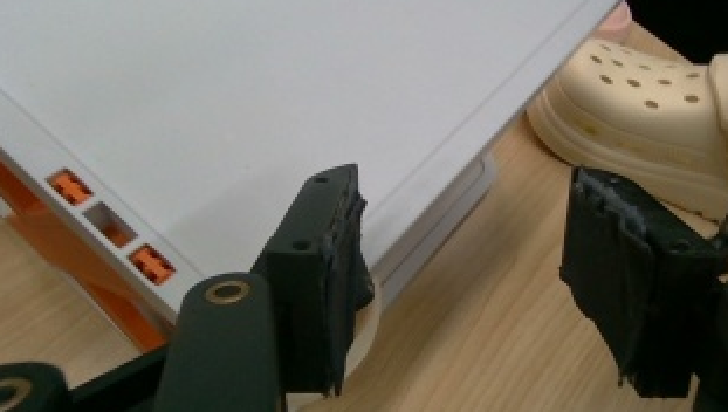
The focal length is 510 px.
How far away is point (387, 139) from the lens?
14.5cm

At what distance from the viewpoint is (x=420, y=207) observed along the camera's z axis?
5.31 inches

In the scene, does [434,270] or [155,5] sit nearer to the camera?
[155,5]

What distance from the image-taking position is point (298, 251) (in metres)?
0.08

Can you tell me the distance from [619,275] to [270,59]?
113mm

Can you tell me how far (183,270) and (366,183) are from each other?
0.05 metres

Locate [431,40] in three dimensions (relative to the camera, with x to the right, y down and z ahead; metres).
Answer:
(0.023, -0.056, 0.169)

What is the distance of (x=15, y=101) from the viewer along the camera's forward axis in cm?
12.9

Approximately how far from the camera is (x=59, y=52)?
138 mm

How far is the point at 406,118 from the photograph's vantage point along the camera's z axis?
151 mm

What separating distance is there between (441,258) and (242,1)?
208mm

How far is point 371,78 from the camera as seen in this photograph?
0.16m

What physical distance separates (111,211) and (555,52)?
15.0 cm

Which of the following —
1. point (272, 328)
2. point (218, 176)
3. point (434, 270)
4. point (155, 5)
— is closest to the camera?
point (272, 328)

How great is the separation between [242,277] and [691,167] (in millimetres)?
379

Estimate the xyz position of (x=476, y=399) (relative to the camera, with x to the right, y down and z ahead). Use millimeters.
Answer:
(63, 108, 281)

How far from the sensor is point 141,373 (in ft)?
0.24

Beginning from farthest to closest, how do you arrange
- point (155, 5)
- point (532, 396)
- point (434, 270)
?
1. point (434, 270)
2. point (532, 396)
3. point (155, 5)

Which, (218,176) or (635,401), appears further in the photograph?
(635,401)

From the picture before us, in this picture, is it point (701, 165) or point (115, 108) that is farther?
point (701, 165)

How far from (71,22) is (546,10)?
0.519 feet

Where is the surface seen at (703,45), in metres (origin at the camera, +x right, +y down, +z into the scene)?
(0.448, -0.212, 0.623)

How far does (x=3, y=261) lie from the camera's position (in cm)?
27.9
